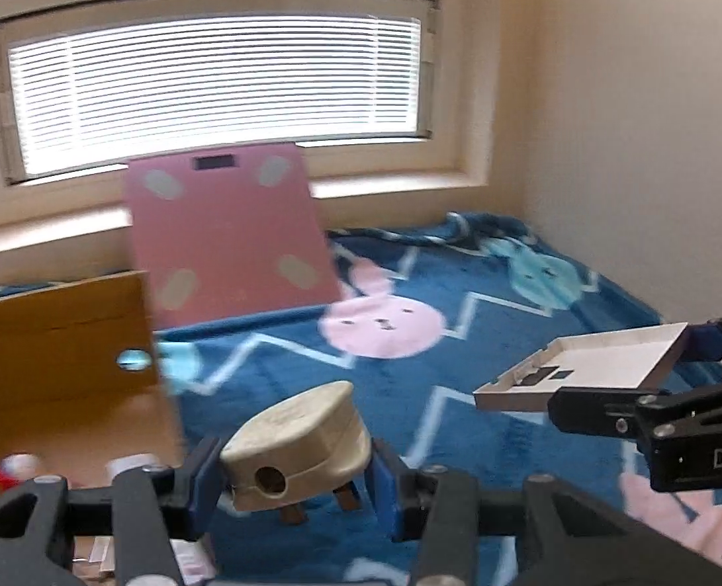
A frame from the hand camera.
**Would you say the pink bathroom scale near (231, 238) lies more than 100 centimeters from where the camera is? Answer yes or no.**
No.

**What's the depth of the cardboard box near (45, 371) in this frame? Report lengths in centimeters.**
40.8

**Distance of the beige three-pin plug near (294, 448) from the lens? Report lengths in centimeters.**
12.9

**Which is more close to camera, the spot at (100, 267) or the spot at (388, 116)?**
spot at (100, 267)

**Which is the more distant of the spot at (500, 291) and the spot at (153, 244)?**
spot at (500, 291)

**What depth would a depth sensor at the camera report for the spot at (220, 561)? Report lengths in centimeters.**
30.9

